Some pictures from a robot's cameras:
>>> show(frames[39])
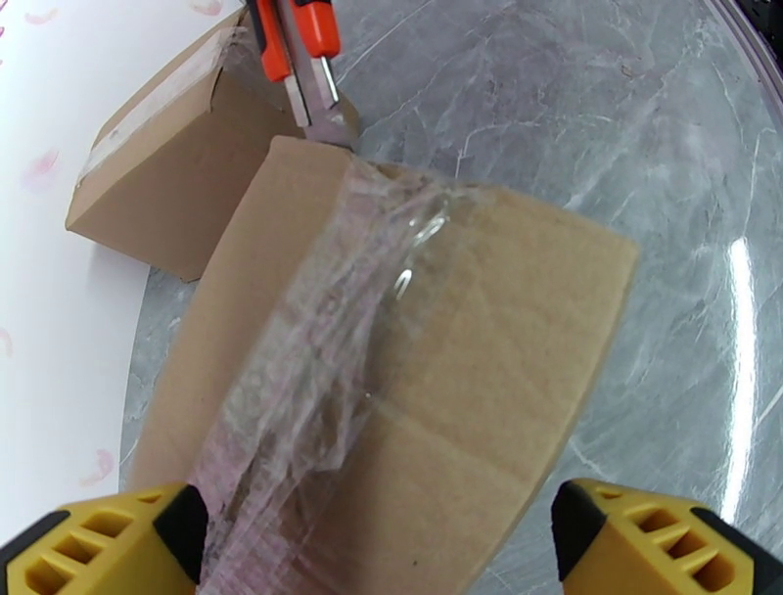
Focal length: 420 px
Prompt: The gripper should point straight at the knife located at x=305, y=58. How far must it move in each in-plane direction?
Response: Left by 0.028 m and up by 0.104 m.

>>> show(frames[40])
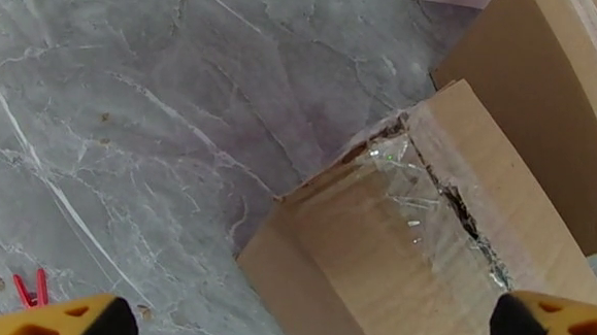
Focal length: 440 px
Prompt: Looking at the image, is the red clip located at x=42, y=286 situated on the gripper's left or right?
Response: Left.

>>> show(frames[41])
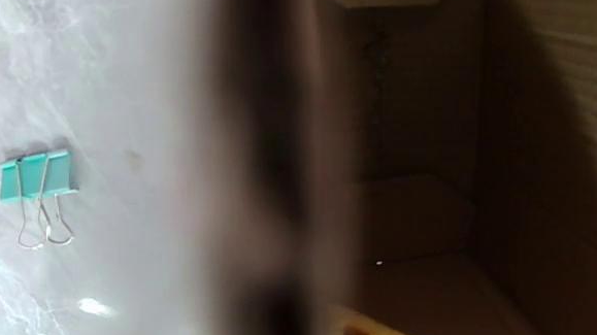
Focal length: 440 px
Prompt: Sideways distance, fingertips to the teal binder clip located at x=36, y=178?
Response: Left by 0.164 m.

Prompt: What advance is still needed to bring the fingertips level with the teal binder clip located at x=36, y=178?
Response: Approx. 0.110 m.

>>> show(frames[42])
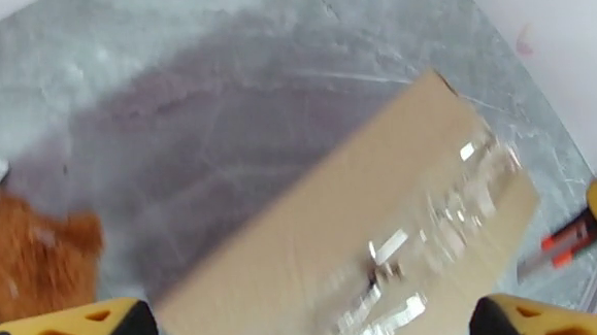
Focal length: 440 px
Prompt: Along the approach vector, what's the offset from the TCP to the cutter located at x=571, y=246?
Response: Approx. 0.151 m.

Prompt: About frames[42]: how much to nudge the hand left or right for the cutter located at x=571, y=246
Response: Right by 0.208 m.

